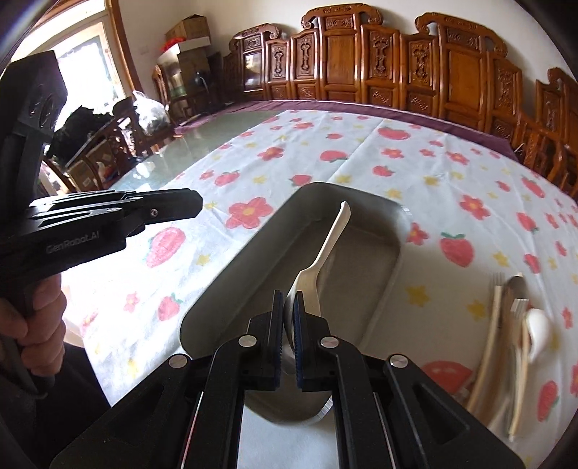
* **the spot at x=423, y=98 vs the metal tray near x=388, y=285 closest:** the metal tray near x=388, y=285
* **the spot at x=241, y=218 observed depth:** 30.1 cm
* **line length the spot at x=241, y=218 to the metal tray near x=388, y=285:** 20.6 cm
